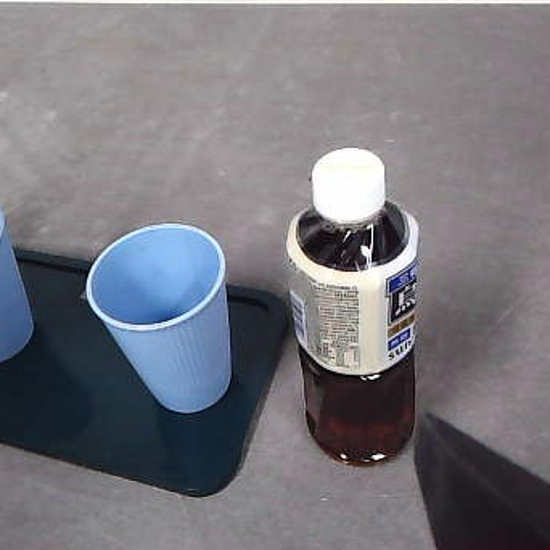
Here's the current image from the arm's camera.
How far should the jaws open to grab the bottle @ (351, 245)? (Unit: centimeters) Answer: 5.6 centimetres
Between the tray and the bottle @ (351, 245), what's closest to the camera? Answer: the bottle
